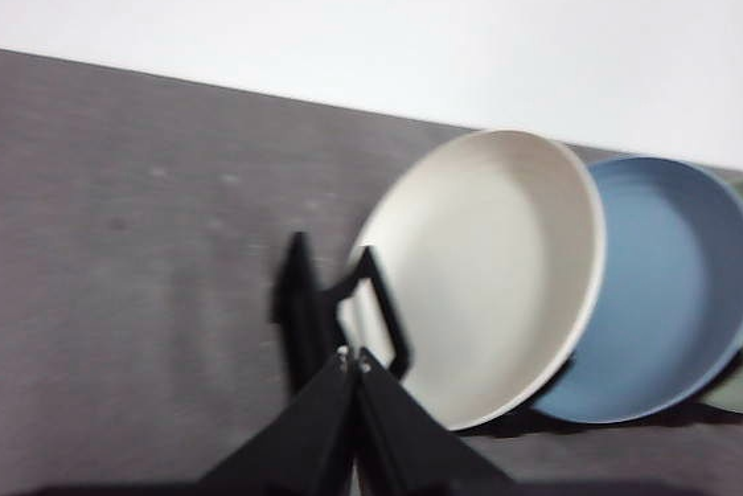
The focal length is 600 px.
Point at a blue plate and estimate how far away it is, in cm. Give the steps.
Location: (680, 298)
Edges: (631, 419), (691, 166)
Span in pixels = √((691 - 631)² + (419 - 166)²) = 260 px
Actual span ≈ 18.1 cm
Depth = focal length × actual span / span in pixels = 600 × 18.1 / 260 = 41.8 cm
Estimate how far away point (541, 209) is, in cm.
38.2
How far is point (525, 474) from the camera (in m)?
0.41
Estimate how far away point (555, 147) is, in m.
0.36
